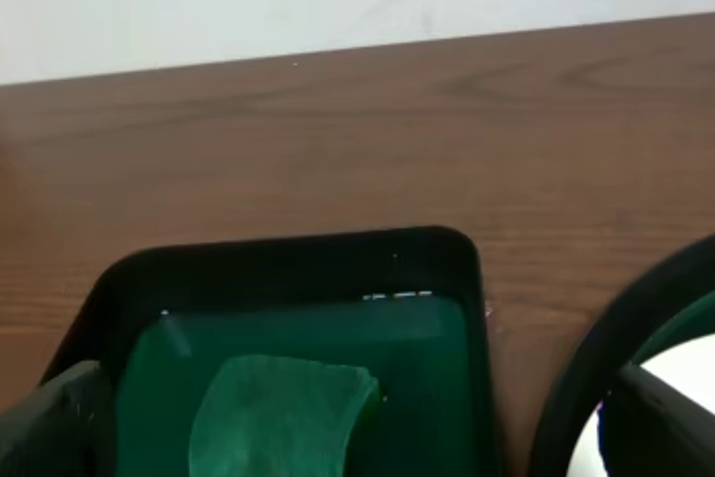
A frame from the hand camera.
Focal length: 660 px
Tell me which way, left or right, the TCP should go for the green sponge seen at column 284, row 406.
left
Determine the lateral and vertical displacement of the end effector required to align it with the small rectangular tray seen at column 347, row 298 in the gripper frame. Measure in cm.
0.6 centimetres left, 13.9 centimetres down.
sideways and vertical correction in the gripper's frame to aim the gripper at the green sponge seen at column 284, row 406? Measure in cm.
2.9 centimetres left, 12.6 centimetres down.
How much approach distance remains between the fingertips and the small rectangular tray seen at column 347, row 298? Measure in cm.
About 20.6 centimetres.
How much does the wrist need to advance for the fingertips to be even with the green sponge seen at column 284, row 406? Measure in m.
0.120 metres forward.
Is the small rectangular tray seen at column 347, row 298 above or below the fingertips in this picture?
Above.
